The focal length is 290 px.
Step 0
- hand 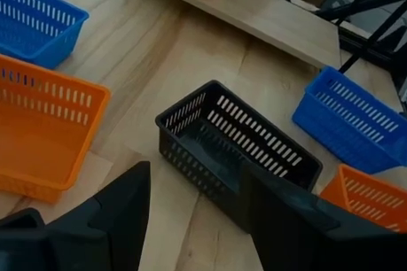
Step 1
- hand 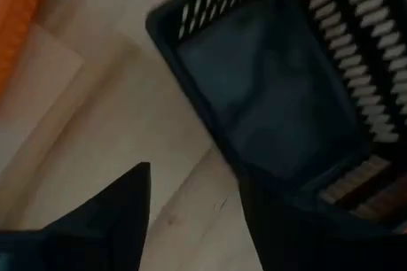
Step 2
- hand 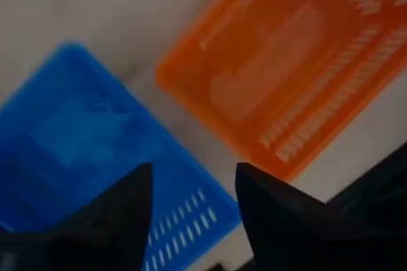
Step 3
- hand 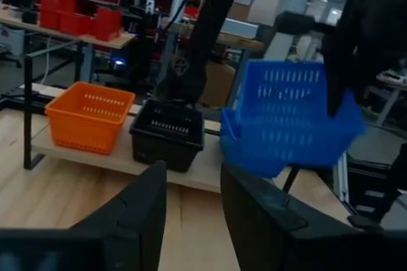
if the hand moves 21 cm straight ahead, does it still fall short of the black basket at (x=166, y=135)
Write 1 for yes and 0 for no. 1
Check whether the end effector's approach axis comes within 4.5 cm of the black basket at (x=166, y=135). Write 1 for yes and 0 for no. 0
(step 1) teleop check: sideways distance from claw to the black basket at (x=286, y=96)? Right by 6.4 cm.
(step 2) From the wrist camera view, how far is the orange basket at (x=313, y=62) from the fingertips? 16.9 cm.
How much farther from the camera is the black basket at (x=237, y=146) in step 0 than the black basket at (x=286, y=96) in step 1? 17.2 cm.
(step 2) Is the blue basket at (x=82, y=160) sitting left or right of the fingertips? Left.
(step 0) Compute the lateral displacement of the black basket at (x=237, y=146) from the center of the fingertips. Right by 7.0 cm.
